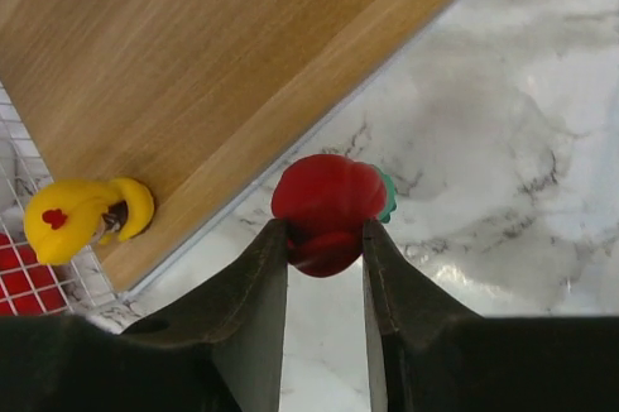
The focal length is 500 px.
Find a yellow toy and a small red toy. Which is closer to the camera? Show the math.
Yellow toy: at (75, 214), depth ≈ 20.8 cm
Small red toy: at (327, 195), depth ≈ 14.3 cm
Comparison: 14.3 < 20.8
Closer to the camera: small red toy
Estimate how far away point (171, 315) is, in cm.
8.0
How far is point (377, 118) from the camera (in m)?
0.214
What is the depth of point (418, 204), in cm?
20.9
